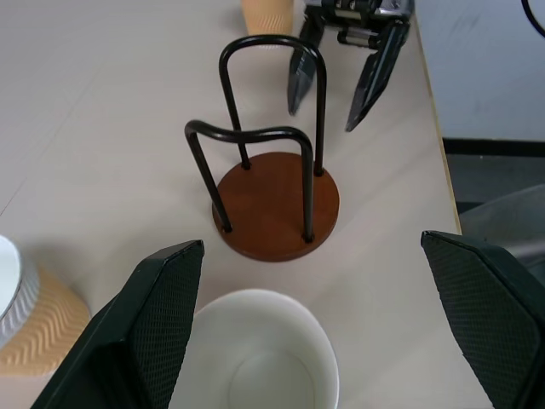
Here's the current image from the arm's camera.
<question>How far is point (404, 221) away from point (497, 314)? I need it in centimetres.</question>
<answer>20.0 centimetres</answer>
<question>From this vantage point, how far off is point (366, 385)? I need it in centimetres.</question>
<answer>20.2 centimetres</answer>
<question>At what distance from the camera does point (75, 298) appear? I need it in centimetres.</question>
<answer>23.3 centimetres</answer>
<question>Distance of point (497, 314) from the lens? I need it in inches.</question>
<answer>2.7 inches</answer>
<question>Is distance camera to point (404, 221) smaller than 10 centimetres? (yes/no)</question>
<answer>no</answer>
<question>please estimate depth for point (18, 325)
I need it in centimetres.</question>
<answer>16.8 centimetres</answer>
